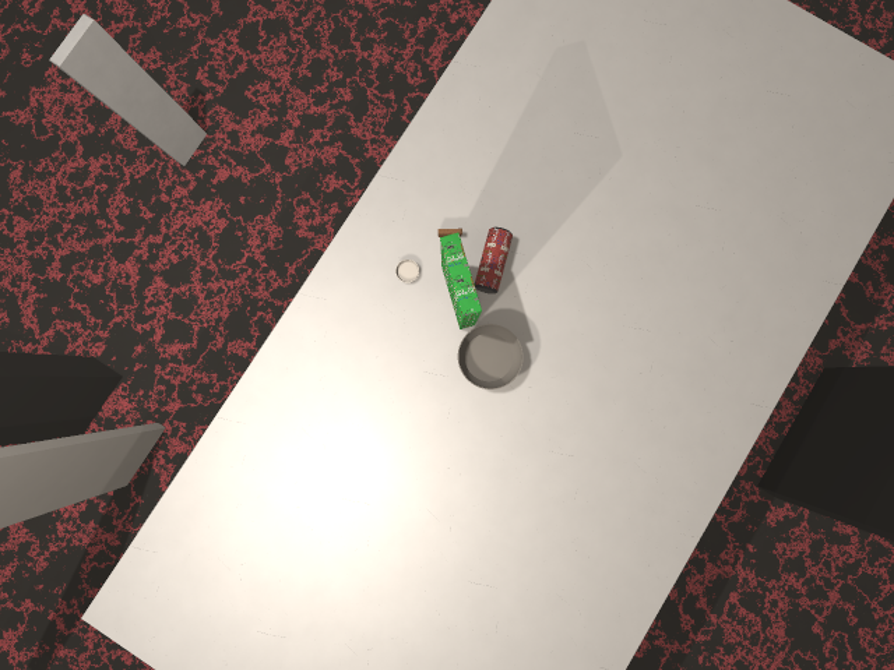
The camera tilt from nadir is 5°.
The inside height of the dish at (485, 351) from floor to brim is 0.037 m.
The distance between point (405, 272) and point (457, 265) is 0.257 m.
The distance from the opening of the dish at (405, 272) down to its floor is 0.010 m.
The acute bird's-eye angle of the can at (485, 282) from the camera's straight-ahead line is 16°.
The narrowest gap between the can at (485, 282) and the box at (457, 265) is 0.020 m.
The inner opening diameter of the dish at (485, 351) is 0.131 m.
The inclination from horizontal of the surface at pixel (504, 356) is 2°.
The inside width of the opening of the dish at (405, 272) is 0.049 m.
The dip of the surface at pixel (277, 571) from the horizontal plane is 0°.
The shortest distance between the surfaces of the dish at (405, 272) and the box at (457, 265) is 0.049 m.
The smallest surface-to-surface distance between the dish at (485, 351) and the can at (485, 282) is 0.068 m.
